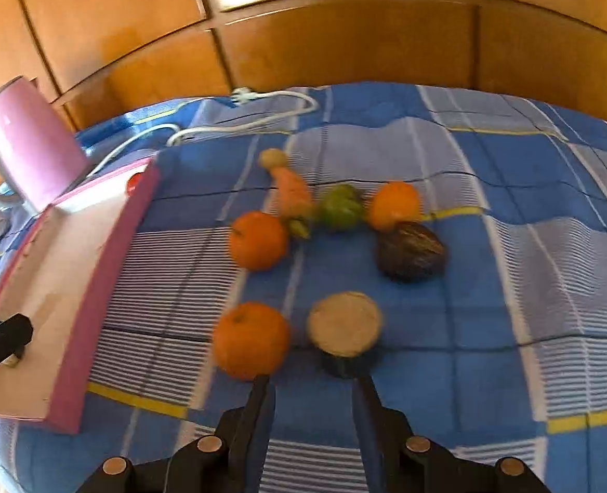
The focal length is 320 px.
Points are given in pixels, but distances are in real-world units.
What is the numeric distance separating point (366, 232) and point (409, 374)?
10.5 centimetres

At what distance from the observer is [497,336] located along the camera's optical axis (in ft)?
0.455

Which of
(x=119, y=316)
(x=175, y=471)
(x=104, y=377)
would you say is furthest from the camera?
(x=119, y=316)

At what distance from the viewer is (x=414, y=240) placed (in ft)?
0.575

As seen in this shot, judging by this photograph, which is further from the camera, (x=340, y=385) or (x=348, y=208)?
(x=348, y=208)

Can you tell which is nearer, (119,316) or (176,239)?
(119,316)

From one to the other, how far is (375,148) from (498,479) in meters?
0.285

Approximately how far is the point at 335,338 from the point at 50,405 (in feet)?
0.552

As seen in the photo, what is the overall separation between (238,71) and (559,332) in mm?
532

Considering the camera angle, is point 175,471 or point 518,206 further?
point 518,206

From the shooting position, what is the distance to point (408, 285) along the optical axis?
178 millimetres

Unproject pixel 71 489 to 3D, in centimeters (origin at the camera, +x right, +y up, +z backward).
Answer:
(-14.4, -13.7, -11.1)

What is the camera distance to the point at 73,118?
51.9cm

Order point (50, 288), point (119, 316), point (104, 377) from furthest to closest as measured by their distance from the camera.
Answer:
1. point (50, 288)
2. point (119, 316)
3. point (104, 377)

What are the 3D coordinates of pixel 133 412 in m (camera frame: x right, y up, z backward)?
(-0.099, -0.091, -0.146)

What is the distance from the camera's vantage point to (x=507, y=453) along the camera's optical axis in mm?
96

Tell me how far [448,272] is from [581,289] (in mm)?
95

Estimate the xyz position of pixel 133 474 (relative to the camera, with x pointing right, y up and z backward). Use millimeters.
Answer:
(-44, -55, -57)

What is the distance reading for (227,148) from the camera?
1.128 ft

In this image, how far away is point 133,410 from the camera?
0.481 ft

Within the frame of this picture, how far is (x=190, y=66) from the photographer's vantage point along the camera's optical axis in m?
0.454

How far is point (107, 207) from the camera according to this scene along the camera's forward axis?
1.073 feet

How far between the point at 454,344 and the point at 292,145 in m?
0.256
